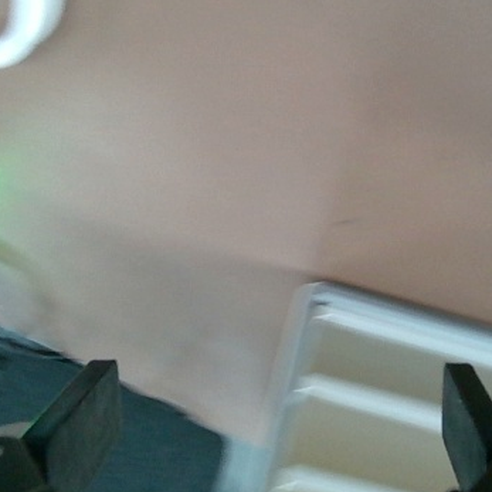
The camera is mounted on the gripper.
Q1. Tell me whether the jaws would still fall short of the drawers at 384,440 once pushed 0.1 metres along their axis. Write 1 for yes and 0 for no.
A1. 1

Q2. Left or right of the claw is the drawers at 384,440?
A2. right

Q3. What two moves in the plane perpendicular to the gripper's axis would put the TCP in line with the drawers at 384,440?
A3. right 0.062 metres / down 0.148 metres

